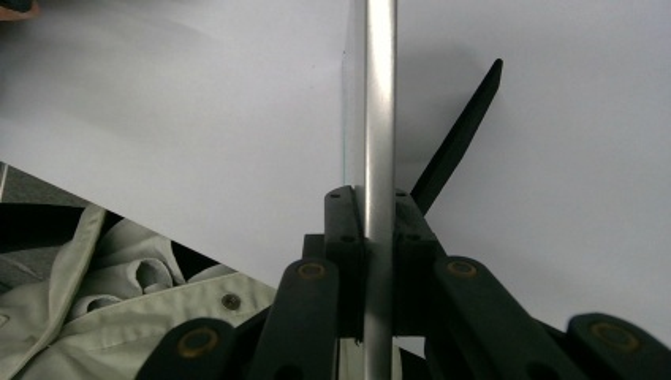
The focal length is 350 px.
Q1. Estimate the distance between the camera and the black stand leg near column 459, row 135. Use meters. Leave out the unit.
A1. 0.205

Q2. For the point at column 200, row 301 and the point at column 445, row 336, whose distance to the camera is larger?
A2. point at column 200, row 301

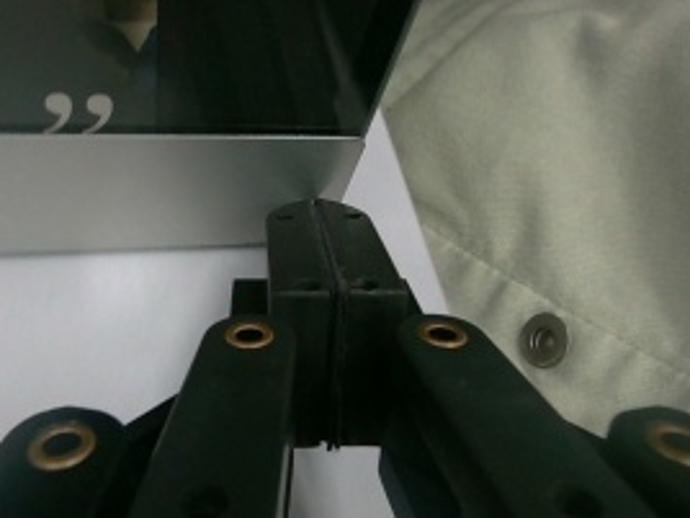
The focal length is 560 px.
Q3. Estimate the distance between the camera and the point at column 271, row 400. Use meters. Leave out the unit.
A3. 0.062

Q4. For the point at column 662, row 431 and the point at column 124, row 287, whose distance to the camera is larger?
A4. point at column 124, row 287

